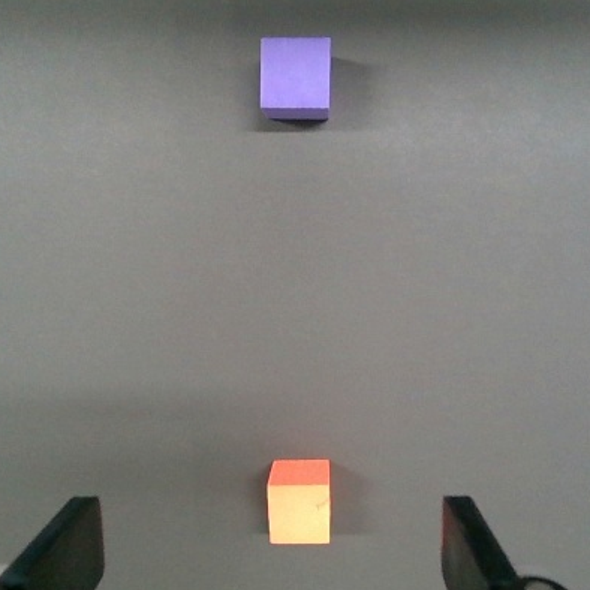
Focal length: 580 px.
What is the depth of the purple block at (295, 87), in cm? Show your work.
Real size ≈ 7.0 cm
Opposite edges: (295, 38), (295, 119)
Apparent size = 119 − 38 = 81 px
Distance = focal length × real size ÷ apparent size = 580 × 7.0 ÷ 81 = 50.1 cm
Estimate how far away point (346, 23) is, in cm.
55.6
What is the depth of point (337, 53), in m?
0.561
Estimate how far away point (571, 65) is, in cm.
55.1
